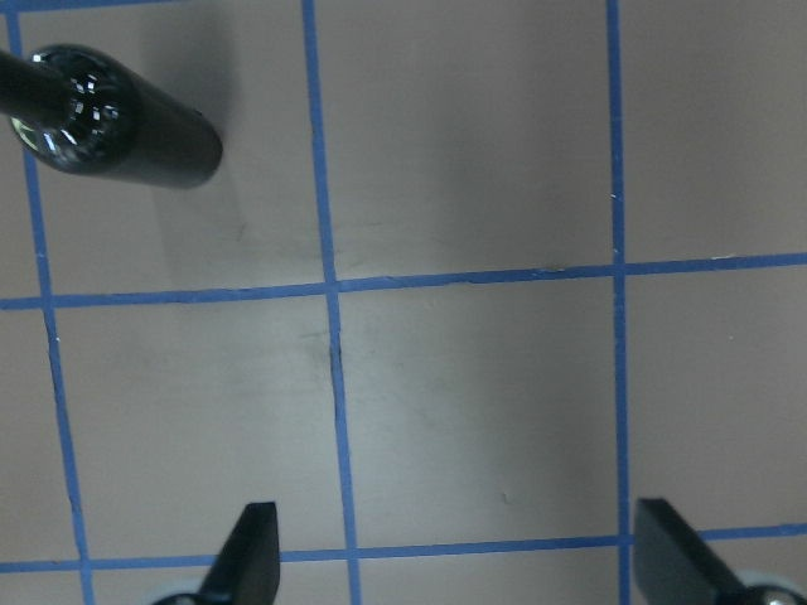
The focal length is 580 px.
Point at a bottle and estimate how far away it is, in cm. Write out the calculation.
Pixel: (85, 114)
Edge pixels: (100, 176), (116, 62)
Span in the image = √((116 − 100)² + (176 − 62)²) = 115 px
True span ≈ 6.3 cm
Depth = focal length × true span ÷ span in the image = 580 × 6.3 ÷ 115 = 31.8 cm
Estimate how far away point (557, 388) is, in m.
0.499
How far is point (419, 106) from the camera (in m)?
0.472
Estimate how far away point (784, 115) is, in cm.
47.0
